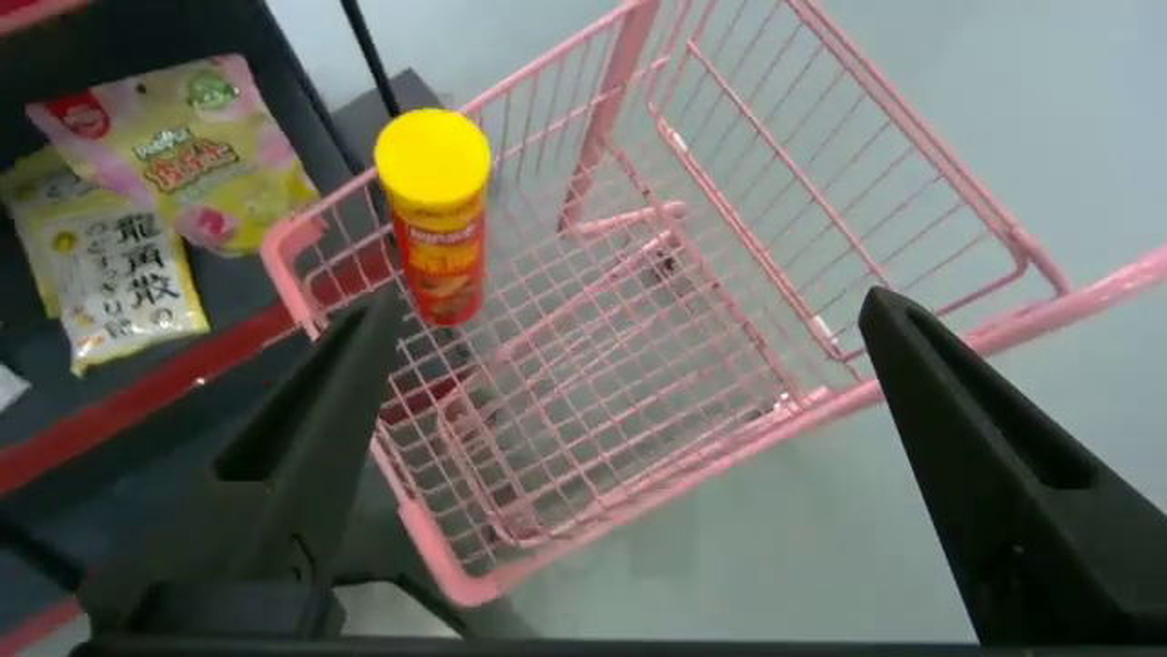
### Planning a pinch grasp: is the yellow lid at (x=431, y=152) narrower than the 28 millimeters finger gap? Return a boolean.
false

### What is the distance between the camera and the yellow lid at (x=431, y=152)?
14.4 inches

